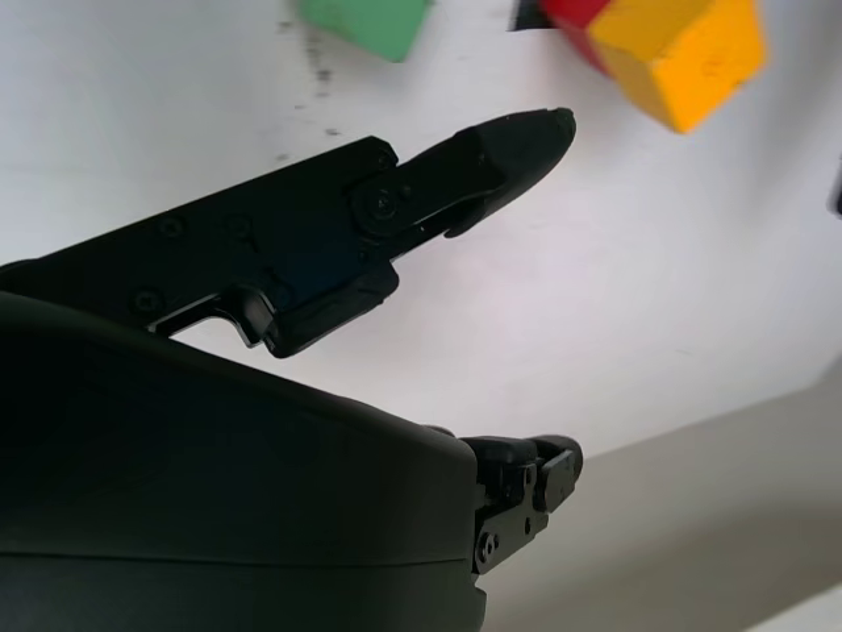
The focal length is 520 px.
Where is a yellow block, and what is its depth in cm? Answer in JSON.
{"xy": [679, 55], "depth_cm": 21.0}
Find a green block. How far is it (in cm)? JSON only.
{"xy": [382, 26], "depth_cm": 20.8}
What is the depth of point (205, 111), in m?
0.255
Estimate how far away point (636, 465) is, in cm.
81.6
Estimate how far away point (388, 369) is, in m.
0.458
